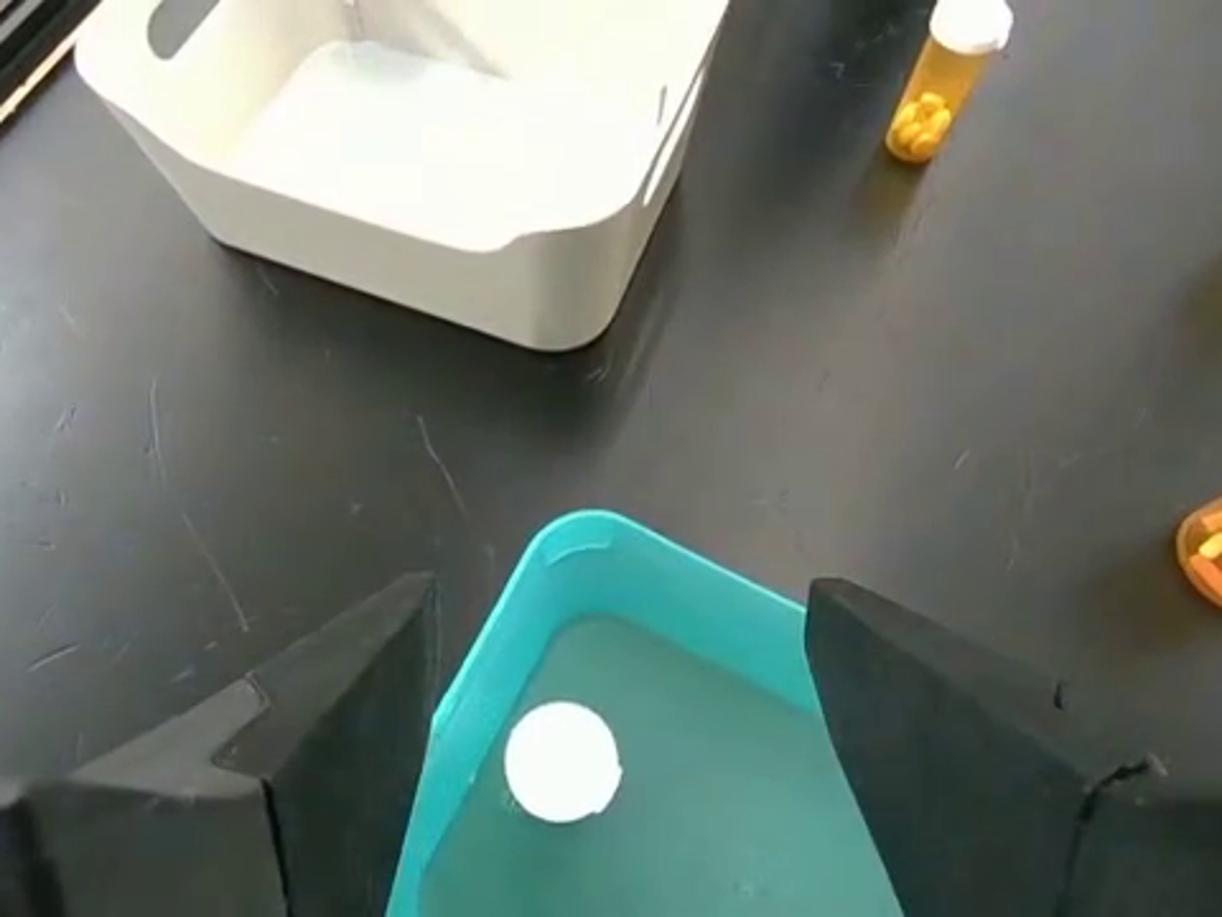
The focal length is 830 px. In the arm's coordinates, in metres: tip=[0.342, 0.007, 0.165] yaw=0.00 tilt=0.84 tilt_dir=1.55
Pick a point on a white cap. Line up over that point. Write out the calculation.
White cap: pixel (563, 773)
Where the gripper would land: (585, 749)
Error right in the image ~ -0.006 m
Error up in the image ~ -0.006 m
Image right, in the arm's axes = (cos(yaw), sin(yaw)) = (cos(0.00), sin(0.00)) = (1.000, 0.000)
Image up, in the arm's axes = (-sin(yaw), cos(yaw)) = (0.000, 1.000)
Move = error right * image right + error up * image up = -0.006 * (1.000, 0.000) + (-0.006) * (0.000, 1.000) = (-0.006, -0.006) m
Goal = tip + move = (0.342, 0.007) + (-0.006, -0.006) = (0.336, 0.001) m
Distance to move = sqrt((-0.006)**2 + (-0.006)**2) = 0.008 m
Already lined up (within 0.02 m)? 0.008 < 0.02, so yes
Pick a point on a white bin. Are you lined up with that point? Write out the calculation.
White bin: pixel (418, 143)
Where the gripper would land: (585, 749)
Error right in the image ~ -0.066 m
Error up in the image ~ 0.253 m
Image right, in the arm's axes = (cos(yaw), sin(yaw)) = (cos(0.00), sin(0.00)) = (1.000, 0.000)
Image up, in the arm's axes = (-sin(yaw), cos(yaw)) = (0.000, 1.000)
Move = error right * image right + error up * image up = -0.066 * (1.000, 0.000) + 0.253 * (0.000, 1.000) = (-0.066, 0.253) m
Goal = tip + move = (0.342, 0.007) + (-0.066, 0.253) = (0.276, 0.260) m
Distance to move = sqrt((-0.066)**2 + 0.253**2) = 0.261 m
Lined up (within 0.02 m)? 0.261 >= 0.02, so no
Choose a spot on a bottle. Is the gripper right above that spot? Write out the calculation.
Bottle: pixel (933, 105)
Where the gripper would land: (585, 749)
Error right in the image ~ 0.142 m
Error up in the image ~ 0.243 m
Image right, in the arm's axes = (cos(yaw), sin(yaw)) = (cos(0.00), sin(0.00)) = (1.000, 0.000)
Image up, in the arm's axes = (-sin(yaw), cos(yaw)) = (0.000, 1.000)
Move = error right * image right + error up * image up = 0.142 * (1.000, 0.000) + 0.243 * (0.000, 1.000) = (0.142, 0.243) m
Goal = tip + move = (0.342, 0.007) + (0.142, 0.243) = (0.484, 0.250) m
Distance to move = sqrt(0.142**2 + 0.243**2) = 0.281 m
Lined up (within 0.02 m)? 0.281 >= 0.02, so no
